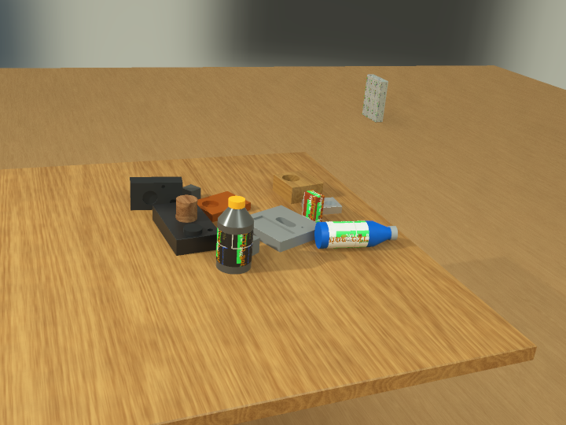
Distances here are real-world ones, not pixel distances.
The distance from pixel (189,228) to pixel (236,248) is 13 cm.
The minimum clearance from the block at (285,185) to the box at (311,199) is 8 cm.
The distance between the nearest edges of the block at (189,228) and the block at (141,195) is 3 cm.
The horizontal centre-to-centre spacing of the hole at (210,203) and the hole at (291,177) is 22 cm.
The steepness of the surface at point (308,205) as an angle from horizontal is 90 deg.
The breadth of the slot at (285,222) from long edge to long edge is 2 cm.
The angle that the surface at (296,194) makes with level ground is 90 deg.
